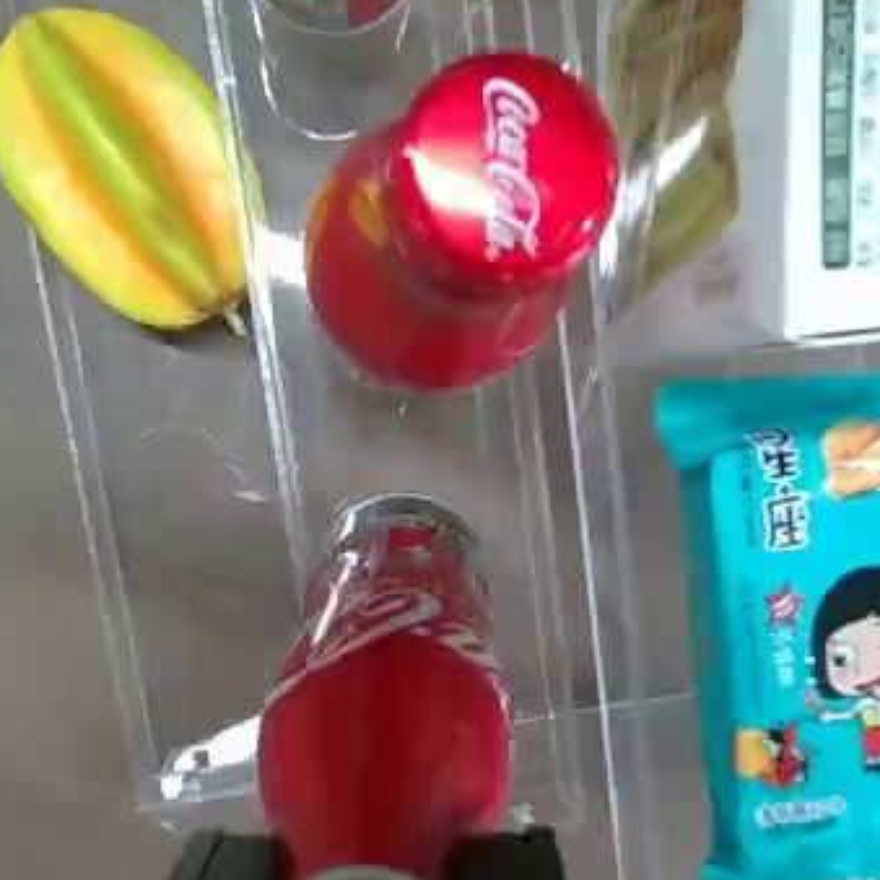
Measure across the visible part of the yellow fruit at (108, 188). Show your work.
Actual size ~ 6.9 cm
Endpoints: (42, 237), (220, 107)
Apparent size = sqrt((220 - 42)**2 + (237 - 107)**2) = 220 px
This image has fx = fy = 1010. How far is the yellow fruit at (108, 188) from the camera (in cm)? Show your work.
Distance from the camera = focal length * actual size / apparent size = 1010 * 6.9 / 220 = 31.7 cm
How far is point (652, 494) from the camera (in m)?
0.397
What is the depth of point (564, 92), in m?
0.123
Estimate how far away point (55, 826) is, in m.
0.392
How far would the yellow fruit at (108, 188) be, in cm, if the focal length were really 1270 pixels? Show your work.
Distance from the camera = focal length * actual size / apparent size = 1270 * 6.9 / 220 = 39.8 cm
